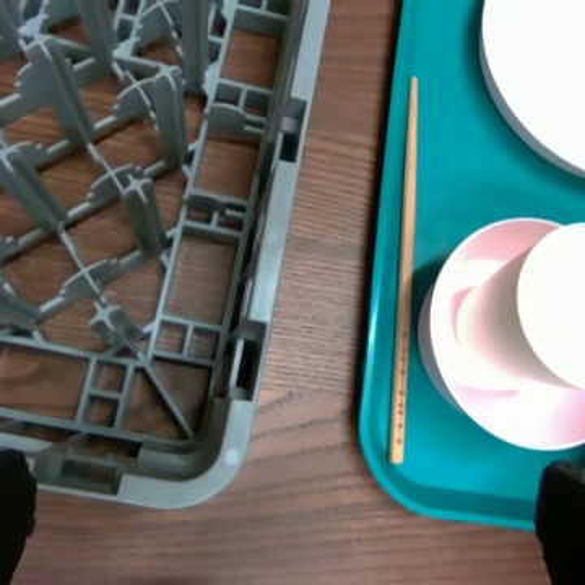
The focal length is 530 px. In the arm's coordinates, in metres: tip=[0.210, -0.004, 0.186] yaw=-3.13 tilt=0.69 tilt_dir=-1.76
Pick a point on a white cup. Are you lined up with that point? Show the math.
White cup: pixel (566, 322)
Going straight down, the gripper lands at: (240, 446)
Offset right in the picture ~ 0.141 m
Offset up in the picture ~ 0.049 m
Picture right, in the arm's axes = (cos(yaw), sin(yaw)) = (cos(-3.13), sin(-3.13)) = (-1.000, -0.012)
Picture up, in the arm's axes = (-sin(yaw), cos(yaw)) = (0.012, -1.000)
Move = offset right * picture right + offset up * picture up = 0.141 * (-1.000, -0.012) + 0.049 * (0.012, -1.000) = (-0.140, -0.051) m
Target = tip + move = (0.210, -0.004) + (-0.140, -0.051) = (0.070, -0.055) m
Length of the move = sqrt((-0.140)**2 + (-0.051)**2) = 0.149 m
Lined up (within 0.02 m)? 0.149 >= 0.02, so no
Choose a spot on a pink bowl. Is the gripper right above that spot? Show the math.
Pink bowl: pixel (548, 416)
Going straight down, the gripper lands at: (240, 446)
Offset right in the picture ~ 0.167 m
Offset up in the picture ~ 0.009 m
Picture right, in the arm's axes = (cos(yaw), sin(yaw)) = (cos(-3.13), sin(-3.13)) = (-1.000, -0.012)
Picture up, in the arm's axes = (-sin(yaw), cos(yaw)) = (0.012, -1.000)
Move = offset right * picture right + offset up * picture up = 0.167 * (-1.000, -0.012) + 0.009 * (0.012, -1.000) = (-0.167, -0.011) m
Target = tip + move = (0.210, -0.004) + (-0.167, -0.011) = (0.043, -0.015) m
Length of the move = sqrt((-0.167)**2 + (-0.011)**2) = 0.167 m
Lined up (within 0.02 m)? 0.167 >= 0.02, so no
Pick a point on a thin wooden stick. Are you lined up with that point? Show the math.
Thin wooden stick: pixel (400, 408)
Going straight down, the gripper lands at: (240, 446)
Offset right in the picture ~ 0.097 m
Offset up in the picture ~ 0.013 m
Picture right, in the arm's axes = (cos(yaw), sin(yaw)) = (cos(-3.13), sin(-3.13)) = (-1.000, -0.012)
Picture up, in the arm's axes = (-sin(yaw), cos(yaw)) = (0.012, -1.000)
Move = offset right * picture right + offset up * picture up = 0.097 * (-1.000, -0.012) + 0.013 * (0.012, -1.000) = (-0.097, -0.014) m
Target = tip + move = (0.210, -0.004) + (-0.097, -0.014) = (0.113, -0.018) m
Length of the move = sqrt((-0.097)**2 + (-0.014)**2) = 0.098 m
Lined up (within 0.02 m)? 0.098 >= 0.02, so no
